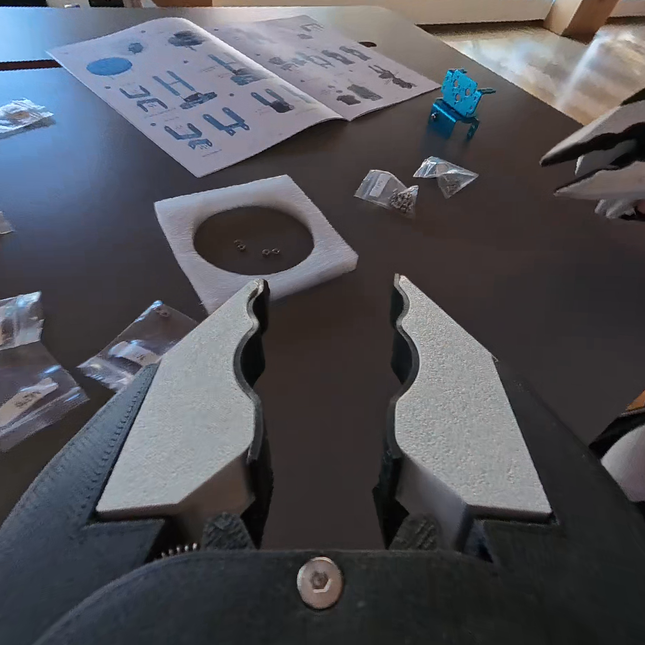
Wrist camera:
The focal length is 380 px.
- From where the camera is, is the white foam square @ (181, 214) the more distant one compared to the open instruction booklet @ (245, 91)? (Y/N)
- N.
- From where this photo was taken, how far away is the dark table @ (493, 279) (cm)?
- 31.9 centimetres.
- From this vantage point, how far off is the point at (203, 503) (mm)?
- 66 millimetres.
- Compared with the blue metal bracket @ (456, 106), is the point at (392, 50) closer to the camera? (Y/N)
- N.
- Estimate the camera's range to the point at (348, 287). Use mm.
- 290 millimetres.
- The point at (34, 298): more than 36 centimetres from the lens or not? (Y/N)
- N.
